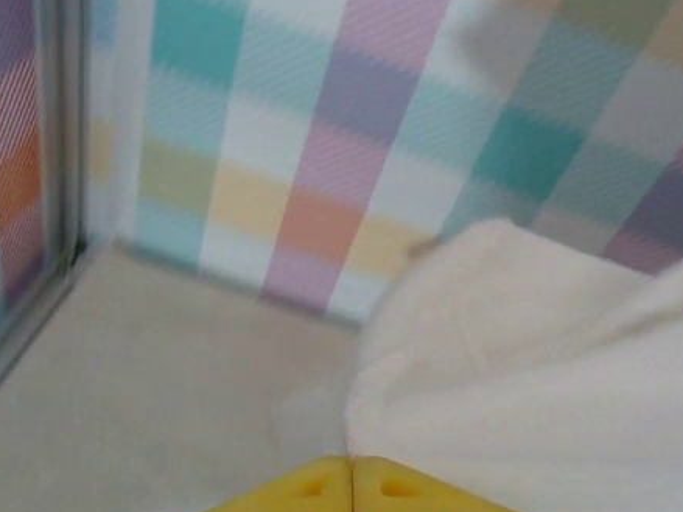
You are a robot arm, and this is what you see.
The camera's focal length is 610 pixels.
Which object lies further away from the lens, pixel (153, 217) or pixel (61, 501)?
pixel (153, 217)

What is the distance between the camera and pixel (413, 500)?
around 75 mm

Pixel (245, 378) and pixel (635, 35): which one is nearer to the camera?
pixel (635, 35)

